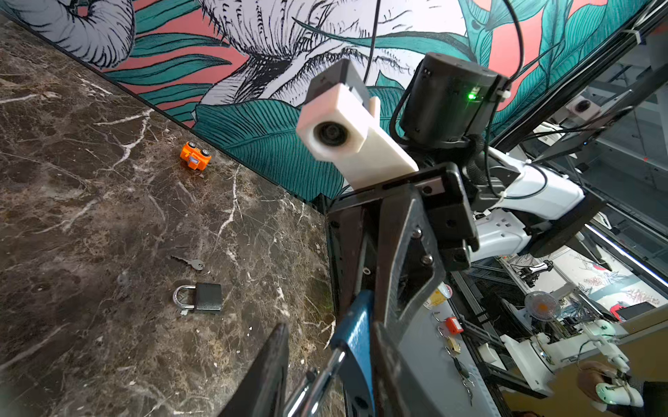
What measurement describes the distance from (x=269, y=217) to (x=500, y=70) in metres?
0.598

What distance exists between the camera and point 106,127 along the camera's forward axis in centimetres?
34.2

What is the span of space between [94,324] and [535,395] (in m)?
1.121

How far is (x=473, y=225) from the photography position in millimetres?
157

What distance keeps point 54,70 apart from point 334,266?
0.540 meters

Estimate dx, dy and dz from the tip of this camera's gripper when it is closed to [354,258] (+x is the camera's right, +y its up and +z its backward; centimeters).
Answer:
(1.7, 1.8, -5.0)

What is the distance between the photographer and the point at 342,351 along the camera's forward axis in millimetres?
102

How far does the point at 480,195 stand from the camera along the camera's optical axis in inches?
9.01

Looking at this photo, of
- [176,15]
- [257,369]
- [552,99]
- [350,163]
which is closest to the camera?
[257,369]

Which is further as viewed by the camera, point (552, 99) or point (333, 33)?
point (552, 99)

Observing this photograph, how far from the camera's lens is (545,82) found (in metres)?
0.561

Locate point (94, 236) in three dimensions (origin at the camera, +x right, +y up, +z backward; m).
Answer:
(-0.244, -0.035, -0.246)

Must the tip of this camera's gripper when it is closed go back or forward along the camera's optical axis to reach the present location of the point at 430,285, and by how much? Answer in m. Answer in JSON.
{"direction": "forward", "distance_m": 0.056}

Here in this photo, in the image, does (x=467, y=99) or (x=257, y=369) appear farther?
(x=467, y=99)

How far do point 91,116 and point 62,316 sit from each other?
0.275 metres

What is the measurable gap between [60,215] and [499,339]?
3.737ft

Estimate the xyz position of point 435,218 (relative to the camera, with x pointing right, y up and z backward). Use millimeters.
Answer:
(74, -11, -160)

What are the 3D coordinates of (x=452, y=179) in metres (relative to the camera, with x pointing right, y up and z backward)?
(0.081, 0.013, -0.151)

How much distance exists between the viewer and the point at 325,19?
1.477ft

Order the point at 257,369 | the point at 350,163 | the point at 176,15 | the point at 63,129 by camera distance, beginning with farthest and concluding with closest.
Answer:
the point at 176,15 → the point at 63,129 → the point at 350,163 → the point at 257,369

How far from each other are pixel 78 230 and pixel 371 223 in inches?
11.70

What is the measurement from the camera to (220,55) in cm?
46.9

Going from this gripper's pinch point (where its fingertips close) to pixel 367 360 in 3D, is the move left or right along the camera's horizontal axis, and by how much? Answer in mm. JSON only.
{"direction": "right", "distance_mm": 19}

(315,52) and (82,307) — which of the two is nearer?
(82,307)

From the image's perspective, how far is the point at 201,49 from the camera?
46.0 cm

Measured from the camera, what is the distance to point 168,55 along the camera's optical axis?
46.1 centimetres

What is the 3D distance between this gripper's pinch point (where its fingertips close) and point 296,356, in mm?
261
